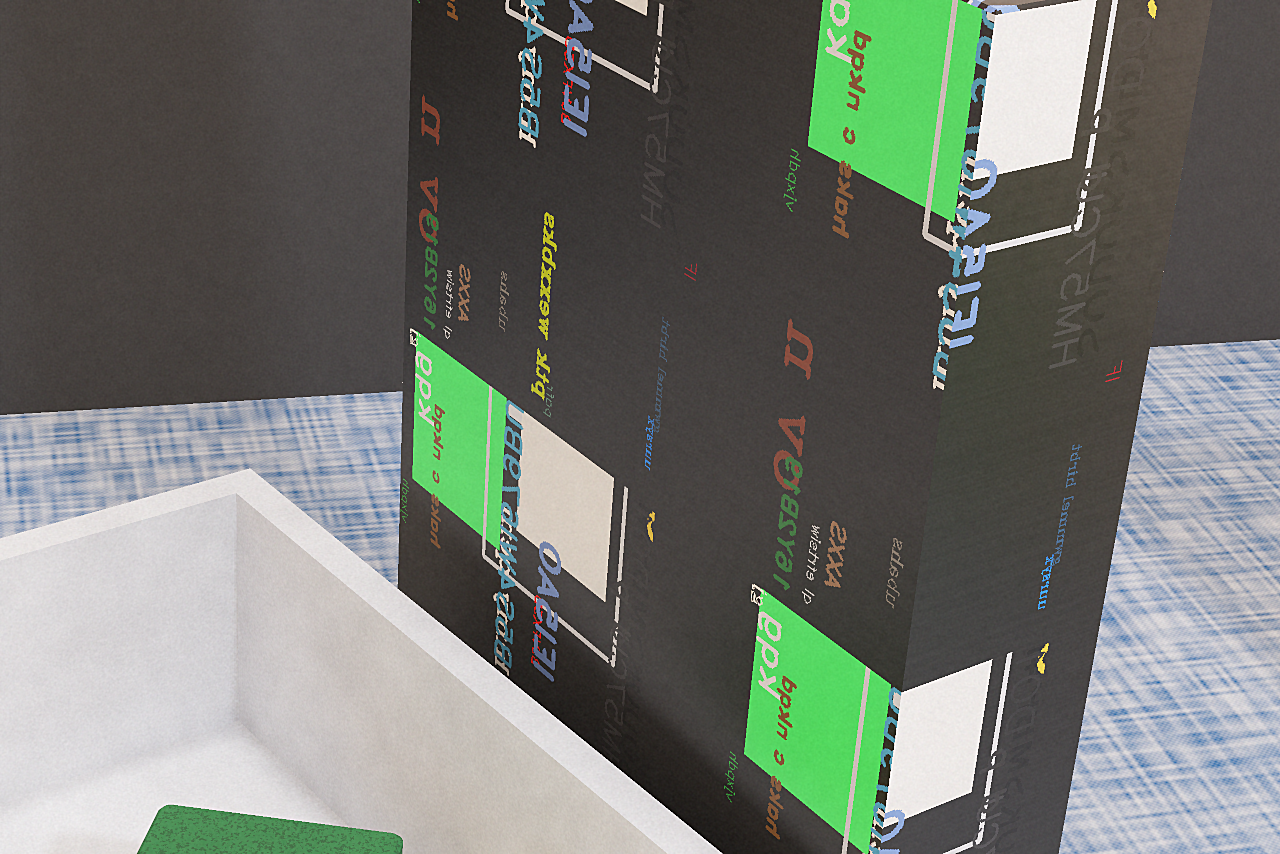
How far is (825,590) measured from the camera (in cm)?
48.6

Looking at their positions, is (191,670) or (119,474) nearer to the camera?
(191,670)

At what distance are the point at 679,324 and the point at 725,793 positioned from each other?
105 millimetres

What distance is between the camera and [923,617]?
1.532ft

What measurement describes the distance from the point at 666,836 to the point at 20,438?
37.2 cm

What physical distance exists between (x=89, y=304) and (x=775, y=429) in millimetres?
398

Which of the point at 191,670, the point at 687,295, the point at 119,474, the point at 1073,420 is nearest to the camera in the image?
the point at 1073,420

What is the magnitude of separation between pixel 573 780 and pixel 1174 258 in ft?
1.523

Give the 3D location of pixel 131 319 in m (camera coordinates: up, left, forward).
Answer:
(0.036, 0.172, 0.829)

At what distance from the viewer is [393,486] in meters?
0.807

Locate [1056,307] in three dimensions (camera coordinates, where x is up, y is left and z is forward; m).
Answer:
(0.022, -0.077, 0.452)

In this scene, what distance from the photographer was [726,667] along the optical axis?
52.1 cm

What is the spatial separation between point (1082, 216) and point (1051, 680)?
4.16 inches

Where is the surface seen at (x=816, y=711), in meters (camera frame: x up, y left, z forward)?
(-0.058, -0.036, 0.498)

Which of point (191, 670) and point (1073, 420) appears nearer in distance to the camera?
point (1073, 420)

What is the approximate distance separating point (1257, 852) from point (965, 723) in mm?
206

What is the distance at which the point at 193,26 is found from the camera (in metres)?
0.787

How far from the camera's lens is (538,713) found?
0.563 meters

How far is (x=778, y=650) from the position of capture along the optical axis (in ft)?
1.653

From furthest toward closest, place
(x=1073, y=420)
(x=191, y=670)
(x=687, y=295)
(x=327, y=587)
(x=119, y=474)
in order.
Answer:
(x=119, y=474), (x=191, y=670), (x=327, y=587), (x=687, y=295), (x=1073, y=420)

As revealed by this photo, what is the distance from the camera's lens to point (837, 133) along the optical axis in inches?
17.77

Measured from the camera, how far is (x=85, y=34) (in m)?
0.779

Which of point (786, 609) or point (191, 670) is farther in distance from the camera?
point (191, 670)
